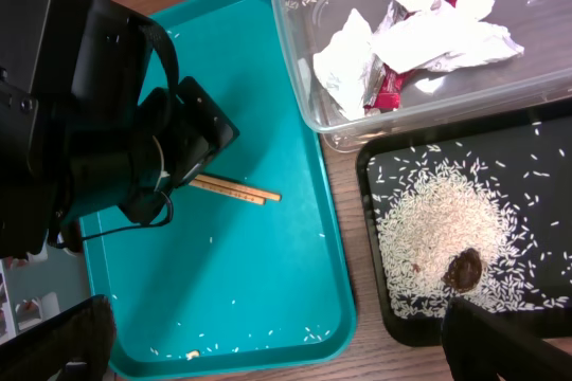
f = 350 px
Q: Looking at the image, is the teal tray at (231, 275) situated on the gripper's left or right?
A: Left
Q: how far do I still have to push forward to be even with the teal tray
A: ~23.5 cm
